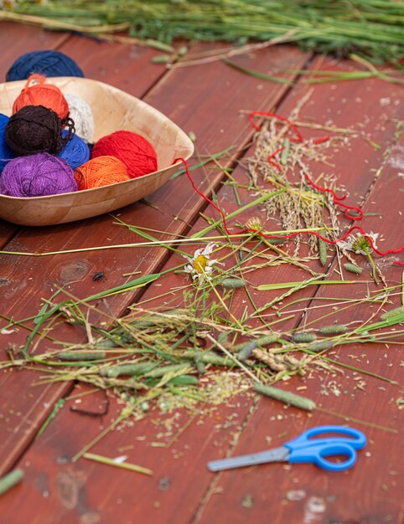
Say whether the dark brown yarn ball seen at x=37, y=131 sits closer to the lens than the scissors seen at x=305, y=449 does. Nope.
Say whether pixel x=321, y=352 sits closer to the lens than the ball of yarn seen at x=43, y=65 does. Yep.
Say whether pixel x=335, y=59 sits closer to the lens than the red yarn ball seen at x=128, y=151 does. Nope.
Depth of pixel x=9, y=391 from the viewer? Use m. 0.984 m.
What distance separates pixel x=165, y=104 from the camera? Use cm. 137.9 cm.
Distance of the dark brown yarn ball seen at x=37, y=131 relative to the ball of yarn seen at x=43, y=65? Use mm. 174 mm.
